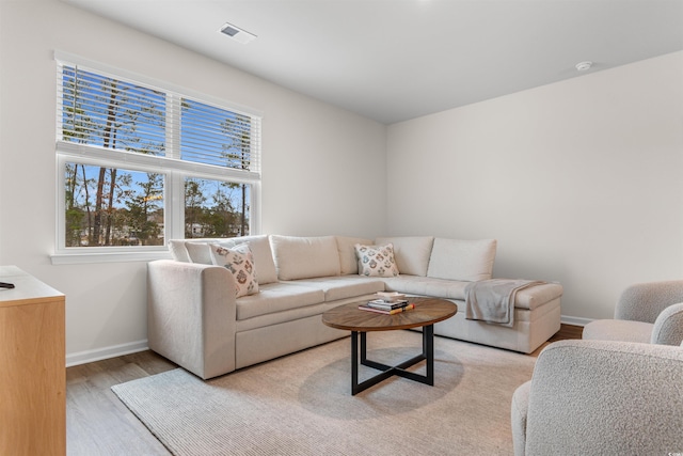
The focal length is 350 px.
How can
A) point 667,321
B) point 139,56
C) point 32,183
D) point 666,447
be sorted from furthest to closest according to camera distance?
point 139,56 → point 32,183 → point 667,321 → point 666,447

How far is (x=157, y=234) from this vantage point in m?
3.13

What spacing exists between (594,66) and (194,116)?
13.1ft

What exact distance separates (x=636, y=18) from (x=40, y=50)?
4433mm

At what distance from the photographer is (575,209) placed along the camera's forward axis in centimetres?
382

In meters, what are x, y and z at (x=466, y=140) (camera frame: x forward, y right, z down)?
(4.64, 1.66, -1.16)

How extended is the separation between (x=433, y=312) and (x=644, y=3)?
8.82 feet

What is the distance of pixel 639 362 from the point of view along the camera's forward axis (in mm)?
734

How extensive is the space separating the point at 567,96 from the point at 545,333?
258cm

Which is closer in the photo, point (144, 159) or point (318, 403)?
point (318, 403)

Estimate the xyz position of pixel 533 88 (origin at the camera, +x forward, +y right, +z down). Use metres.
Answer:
(4.07, 2.22, -1.62)

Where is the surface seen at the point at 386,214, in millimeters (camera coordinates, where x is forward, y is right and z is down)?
(5531, 714, -218)

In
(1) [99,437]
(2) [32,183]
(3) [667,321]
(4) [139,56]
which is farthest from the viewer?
(4) [139,56]

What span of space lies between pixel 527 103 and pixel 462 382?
11.1ft

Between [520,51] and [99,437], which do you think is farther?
[520,51]

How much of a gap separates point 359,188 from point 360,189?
3 cm

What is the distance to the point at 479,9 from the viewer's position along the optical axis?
2607 mm

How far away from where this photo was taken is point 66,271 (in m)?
2.58

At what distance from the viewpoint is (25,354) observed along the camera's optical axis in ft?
3.52

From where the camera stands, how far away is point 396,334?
10.9 ft

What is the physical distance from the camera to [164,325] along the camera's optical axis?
2676 millimetres

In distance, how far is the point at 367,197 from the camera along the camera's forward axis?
524 cm

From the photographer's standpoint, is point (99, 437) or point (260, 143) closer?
point (99, 437)
